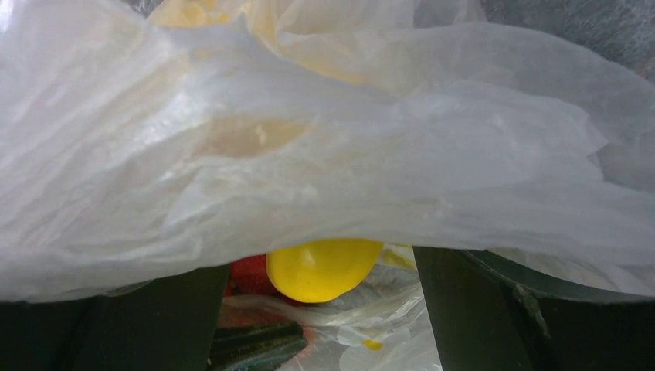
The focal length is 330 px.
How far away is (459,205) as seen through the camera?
4.82 inches

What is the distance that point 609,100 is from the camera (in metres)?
0.122

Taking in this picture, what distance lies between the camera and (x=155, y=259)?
10.0 centimetres

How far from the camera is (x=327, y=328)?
0.579ft

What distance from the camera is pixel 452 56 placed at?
0.132 meters

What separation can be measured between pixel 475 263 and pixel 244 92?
9.6 cm

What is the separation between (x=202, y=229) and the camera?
4.58 inches

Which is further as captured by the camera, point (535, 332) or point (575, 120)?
point (575, 120)

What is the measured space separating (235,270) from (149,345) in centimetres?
9.7

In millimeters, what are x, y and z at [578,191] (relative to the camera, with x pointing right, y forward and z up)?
(96, 125, -2)

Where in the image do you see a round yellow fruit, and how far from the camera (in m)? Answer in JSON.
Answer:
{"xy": [324, 267], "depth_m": 0.136}

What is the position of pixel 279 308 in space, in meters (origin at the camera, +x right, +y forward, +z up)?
(-0.025, 0.175, -0.064)

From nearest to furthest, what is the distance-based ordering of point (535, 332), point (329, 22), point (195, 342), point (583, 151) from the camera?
point (535, 332), point (195, 342), point (583, 151), point (329, 22)

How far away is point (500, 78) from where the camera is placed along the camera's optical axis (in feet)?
0.425

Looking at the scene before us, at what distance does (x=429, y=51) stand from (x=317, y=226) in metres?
0.083

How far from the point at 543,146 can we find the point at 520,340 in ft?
0.279

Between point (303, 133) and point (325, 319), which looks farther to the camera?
point (325, 319)

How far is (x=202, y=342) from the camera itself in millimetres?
112
